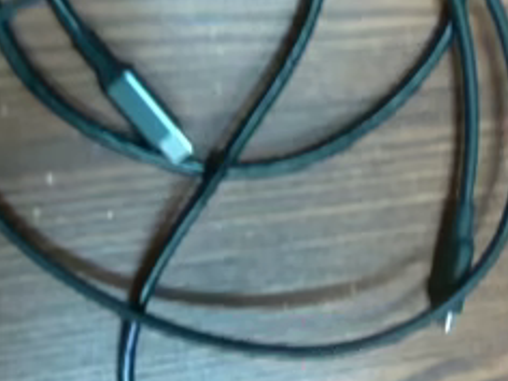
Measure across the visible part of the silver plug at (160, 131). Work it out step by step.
Actual size: about 2.9 cm
Edges: (116, 80), (187, 162)
Size in pixels = sqrt((187 - 116)^2 + (162 - 80)^2) = 108 px
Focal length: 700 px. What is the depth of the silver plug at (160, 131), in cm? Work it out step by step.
Depth = focal length * actual size / size in pixels = 700 * 2.9 / 108 = 18.8 cm
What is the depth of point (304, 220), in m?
0.211
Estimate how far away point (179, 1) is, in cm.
19.2
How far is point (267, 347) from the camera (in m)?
0.214
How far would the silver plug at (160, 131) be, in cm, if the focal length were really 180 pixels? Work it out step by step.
Depth = focal length * actual size / size in pixels = 180 * 2.9 / 108 = 4.8 cm
